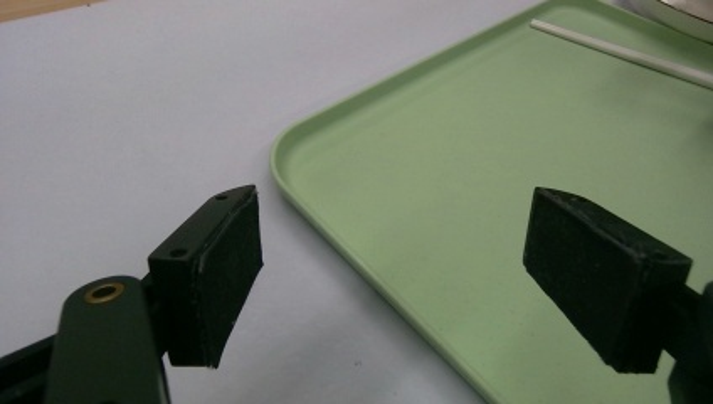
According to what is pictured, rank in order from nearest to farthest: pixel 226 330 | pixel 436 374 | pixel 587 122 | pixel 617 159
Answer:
pixel 226 330 < pixel 436 374 < pixel 617 159 < pixel 587 122

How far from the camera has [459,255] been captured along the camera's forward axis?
178 mm

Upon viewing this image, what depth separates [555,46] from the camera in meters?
0.311

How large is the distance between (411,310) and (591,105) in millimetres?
219

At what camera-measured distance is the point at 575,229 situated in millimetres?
79

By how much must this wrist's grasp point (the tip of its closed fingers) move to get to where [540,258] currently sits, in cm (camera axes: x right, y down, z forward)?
(3.6, 1.2, -2.1)

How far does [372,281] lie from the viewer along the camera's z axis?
16.0 centimetres

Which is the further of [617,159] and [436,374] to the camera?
[617,159]

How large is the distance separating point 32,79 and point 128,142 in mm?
93

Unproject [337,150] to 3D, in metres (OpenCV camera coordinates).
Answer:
(-0.011, -0.030, 0.213)

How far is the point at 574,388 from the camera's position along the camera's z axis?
144 mm

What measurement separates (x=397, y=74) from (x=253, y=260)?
193mm

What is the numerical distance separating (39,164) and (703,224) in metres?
0.366

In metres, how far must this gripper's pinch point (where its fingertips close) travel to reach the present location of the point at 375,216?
0.076

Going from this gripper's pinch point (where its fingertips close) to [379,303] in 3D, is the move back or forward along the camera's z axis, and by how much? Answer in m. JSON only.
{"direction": "forward", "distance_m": 0.050}

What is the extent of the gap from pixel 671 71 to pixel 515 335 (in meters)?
0.292

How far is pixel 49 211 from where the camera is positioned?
0.176 metres

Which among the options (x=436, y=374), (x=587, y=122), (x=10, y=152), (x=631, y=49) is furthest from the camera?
(x=631, y=49)

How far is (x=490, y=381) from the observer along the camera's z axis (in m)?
0.143

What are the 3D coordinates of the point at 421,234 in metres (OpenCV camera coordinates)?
(0.032, 0.016, 0.183)

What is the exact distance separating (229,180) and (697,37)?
0.406 meters

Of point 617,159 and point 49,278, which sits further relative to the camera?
point 617,159

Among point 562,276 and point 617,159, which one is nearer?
point 562,276

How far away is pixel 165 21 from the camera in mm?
290

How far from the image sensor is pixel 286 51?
0.909ft

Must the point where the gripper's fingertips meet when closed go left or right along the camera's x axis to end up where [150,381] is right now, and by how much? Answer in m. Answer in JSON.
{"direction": "left", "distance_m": 0.037}

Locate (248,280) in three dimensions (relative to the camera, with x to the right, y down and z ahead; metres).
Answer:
(-0.027, 0.019, 0.090)
